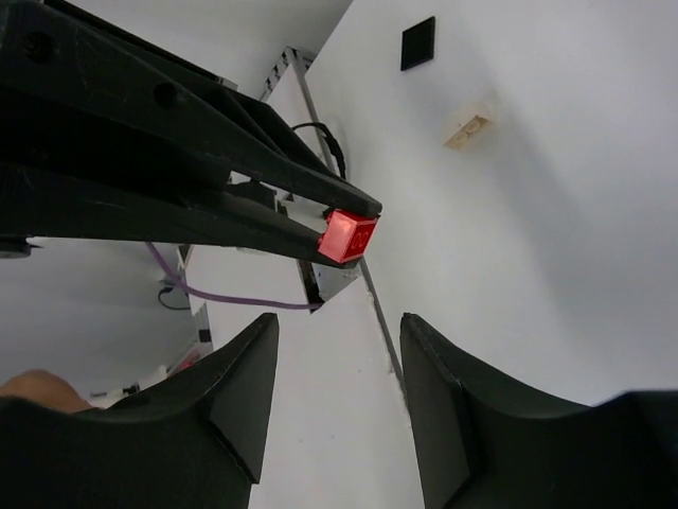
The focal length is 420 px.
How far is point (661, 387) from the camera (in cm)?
29.2
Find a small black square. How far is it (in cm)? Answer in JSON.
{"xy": [420, 44], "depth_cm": 47.9}
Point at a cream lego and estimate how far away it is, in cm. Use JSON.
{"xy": [469, 127], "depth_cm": 40.4}
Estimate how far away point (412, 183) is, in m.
0.485
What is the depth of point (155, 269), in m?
1.284
